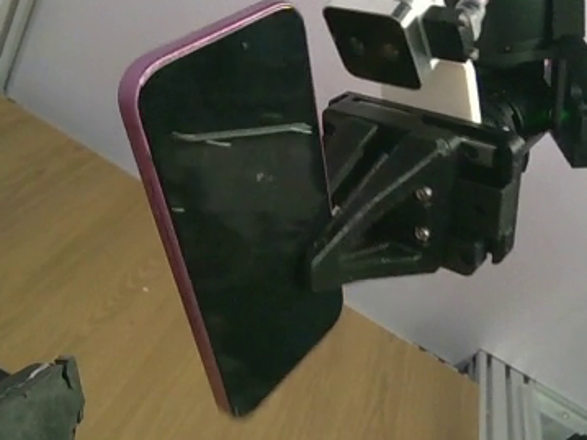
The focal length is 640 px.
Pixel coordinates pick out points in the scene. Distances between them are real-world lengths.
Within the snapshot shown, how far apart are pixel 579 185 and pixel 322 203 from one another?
57.8 centimetres

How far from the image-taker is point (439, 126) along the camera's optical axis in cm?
28.6

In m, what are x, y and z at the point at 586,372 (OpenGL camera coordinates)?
(0.389, -0.203, -0.828)

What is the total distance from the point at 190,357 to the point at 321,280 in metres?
0.397

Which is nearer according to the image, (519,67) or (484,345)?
(519,67)

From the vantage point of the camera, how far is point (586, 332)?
0.803 m

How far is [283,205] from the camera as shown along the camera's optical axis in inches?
9.12

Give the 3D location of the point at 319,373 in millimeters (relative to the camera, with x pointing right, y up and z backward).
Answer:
(29, -159, -683)

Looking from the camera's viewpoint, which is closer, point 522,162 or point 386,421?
point 522,162

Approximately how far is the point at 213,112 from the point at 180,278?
5.5cm

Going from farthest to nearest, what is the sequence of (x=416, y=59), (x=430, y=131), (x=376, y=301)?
(x=376, y=301), (x=430, y=131), (x=416, y=59)

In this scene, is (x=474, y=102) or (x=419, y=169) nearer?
(x=419, y=169)

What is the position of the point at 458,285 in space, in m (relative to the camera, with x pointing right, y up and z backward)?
(0.214, -0.085, -0.821)

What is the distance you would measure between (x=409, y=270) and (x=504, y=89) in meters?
0.119

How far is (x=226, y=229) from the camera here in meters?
0.214

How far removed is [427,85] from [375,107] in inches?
1.12

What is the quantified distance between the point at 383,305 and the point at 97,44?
492 mm

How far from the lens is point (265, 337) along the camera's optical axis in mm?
247

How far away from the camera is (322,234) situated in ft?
0.828

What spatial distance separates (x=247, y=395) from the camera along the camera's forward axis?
0.816 feet

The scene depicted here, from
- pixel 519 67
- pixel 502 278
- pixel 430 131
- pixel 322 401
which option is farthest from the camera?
pixel 502 278

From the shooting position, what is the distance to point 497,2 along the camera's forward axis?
29.9 cm

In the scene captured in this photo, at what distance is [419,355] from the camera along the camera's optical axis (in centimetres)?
78.8
